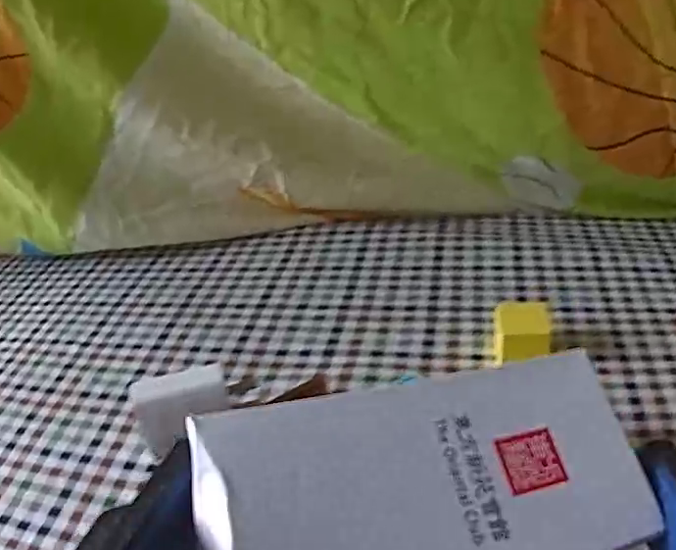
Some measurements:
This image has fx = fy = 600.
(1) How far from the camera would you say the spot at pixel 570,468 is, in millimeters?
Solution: 93 mm
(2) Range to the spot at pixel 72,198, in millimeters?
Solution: 437 mm
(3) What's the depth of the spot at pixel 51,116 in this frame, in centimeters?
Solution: 42.0 cm
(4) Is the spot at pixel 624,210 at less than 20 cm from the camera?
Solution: no
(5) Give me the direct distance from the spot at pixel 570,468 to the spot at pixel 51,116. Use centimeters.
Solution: 44.9 cm
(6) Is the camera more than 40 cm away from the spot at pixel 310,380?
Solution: no
